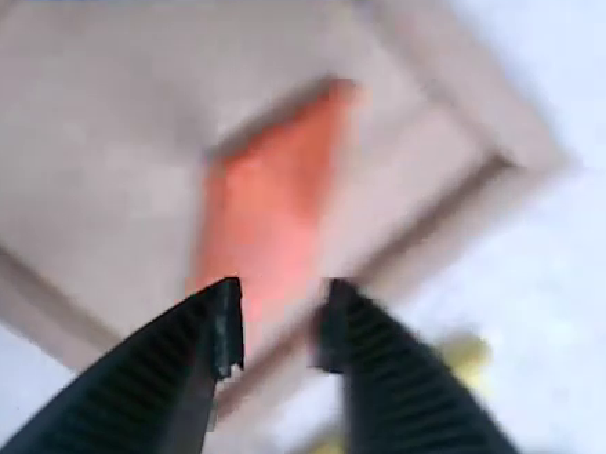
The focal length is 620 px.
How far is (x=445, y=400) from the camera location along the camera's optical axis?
9.5 cm

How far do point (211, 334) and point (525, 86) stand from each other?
0.278 feet

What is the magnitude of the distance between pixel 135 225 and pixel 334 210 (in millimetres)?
47

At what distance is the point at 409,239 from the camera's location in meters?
0.151

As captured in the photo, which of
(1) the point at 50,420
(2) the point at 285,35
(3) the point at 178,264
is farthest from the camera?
(3) the point at 178,264

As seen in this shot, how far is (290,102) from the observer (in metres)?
0.135

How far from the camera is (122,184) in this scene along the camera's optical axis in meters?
0.142

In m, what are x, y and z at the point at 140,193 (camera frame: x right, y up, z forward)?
(-0.038, 0.008, 0.143)

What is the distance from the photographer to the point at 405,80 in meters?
0.135

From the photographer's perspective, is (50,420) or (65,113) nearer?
(50,420)

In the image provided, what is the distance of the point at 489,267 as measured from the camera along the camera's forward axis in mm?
154

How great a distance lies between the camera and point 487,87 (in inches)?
5.34

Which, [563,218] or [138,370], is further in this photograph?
[563,218]

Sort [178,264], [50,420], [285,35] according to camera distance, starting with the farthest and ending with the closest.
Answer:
[178,264], [285,35], [50,420]

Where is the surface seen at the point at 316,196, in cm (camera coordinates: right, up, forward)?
(0.3, 0.7, 14.1)

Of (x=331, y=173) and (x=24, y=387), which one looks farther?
(x=24, y=387)

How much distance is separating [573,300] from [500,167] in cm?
4.1

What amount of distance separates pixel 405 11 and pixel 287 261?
0.062 metres

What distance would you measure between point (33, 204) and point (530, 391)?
0.135 metres

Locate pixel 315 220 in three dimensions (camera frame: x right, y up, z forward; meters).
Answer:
(0.003, 0.002, 0.145)

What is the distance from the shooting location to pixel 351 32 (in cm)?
12.9

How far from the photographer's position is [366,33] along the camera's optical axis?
0.425ft

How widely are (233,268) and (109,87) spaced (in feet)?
0.164
